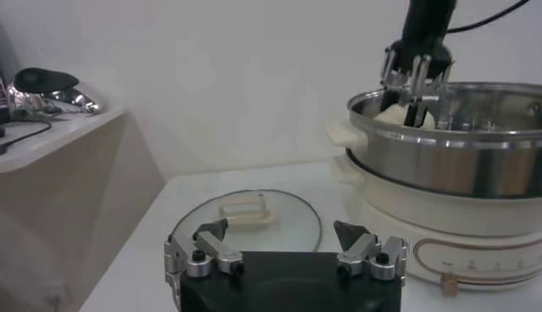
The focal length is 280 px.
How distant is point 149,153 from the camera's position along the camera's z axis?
29.23 inches

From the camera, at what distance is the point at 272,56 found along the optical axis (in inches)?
25.41

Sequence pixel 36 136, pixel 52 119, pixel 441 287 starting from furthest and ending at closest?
pixel 52 119 > pixel 36 136 > pixel 441 287

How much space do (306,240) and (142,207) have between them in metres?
0.551

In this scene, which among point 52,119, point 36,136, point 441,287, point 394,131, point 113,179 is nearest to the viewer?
point 394,131

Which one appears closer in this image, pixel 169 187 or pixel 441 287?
pixel 441 287

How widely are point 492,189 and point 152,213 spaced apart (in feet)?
1.944

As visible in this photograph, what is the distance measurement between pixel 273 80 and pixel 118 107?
38.8 centimetres

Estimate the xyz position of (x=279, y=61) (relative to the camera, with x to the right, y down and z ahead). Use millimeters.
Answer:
(16, -222, 650)

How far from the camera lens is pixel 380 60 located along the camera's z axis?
2.128 ft

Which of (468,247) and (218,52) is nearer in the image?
(468,247)

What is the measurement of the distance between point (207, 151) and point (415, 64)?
0.545m

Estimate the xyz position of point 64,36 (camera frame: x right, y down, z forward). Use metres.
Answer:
(-0.469, -0.270, 0.622)

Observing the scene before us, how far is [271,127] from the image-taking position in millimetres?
716

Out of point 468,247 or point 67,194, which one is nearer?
point 468,247

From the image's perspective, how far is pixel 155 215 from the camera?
59.6cm

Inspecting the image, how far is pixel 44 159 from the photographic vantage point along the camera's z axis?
73.7cm

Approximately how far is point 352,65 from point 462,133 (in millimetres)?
425

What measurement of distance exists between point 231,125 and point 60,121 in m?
0.367

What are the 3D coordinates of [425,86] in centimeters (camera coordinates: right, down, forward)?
(17.6, -8.0, 31.8)

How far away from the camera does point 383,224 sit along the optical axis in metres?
0.385

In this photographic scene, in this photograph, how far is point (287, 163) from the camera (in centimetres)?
75.6

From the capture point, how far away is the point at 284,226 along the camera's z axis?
1.681 feet
